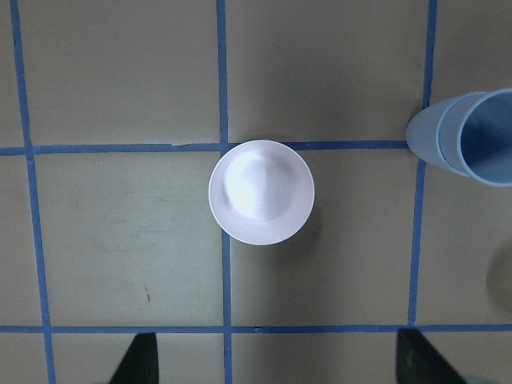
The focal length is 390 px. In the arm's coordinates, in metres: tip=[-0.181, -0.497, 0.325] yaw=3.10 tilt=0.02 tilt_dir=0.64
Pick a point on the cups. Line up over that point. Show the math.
Cups: pixel (470, 139)
Where the gripper would land: (259, 212)
Error right in the picture ≈ 0.234 m
Error up in the picture ≈ 0.083 m
Picture right, in the arm's axes = (cos(yaw), sin(yaw)) = (cos(3.10), sin(3.10)) = (-0.999, 0.042)
Picture up, in the arm's axes = (-sin(yaw), cos(yaw)) = (-0.042, -0.999)
Move = error right * picture right + error up * picture up = 0.234 * (-0.999, 0.042) + 0.083 * (-0.042, -0.999) = (-0.237, -0.073) m
New position = tip + move = (-0.181, -0.497) + (-0.237, -0.073) = (-0.418, -0.570) m
Length of the move = sqrt((-0.237)^2 + (-0.073)^2) = 0.248 m
Lined up already (within 0.02 m)? 0.248 >= 0.02, so no
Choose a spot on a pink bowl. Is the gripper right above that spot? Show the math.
Pink bowl: pixel (261, 191)
Where the gripper would land: (259, 212)
Error right in the picture ≈ 0.003 m
Error up in the picture ≈ 0.026 m
Picture right, in the arm's axes = (cos(yaw), sin(yaw)) = (cos(3.10), sin(3.10)) = (-0.999, 0.042)
Picture up, in the arm's axes = (-sin(yaw), cos(yaw)) = (-0.042, -0.999)
Move = error right * picture right + error up * picture up = 0.003 * (-0.999, 0.042) + 0.026 * (-0.042, -0.999) = (-0.004, -0.026) m
New position = tip + move = (-0.181, -0.497) + (-0.004, -0.026) = (-0.185, -0.523) m
Length of the move = sqrt((-0.004)^2 + (-0.026)^2) = 0.026 m
Lined up (within 0.02 m)? 0.026 >= 0.02, so no
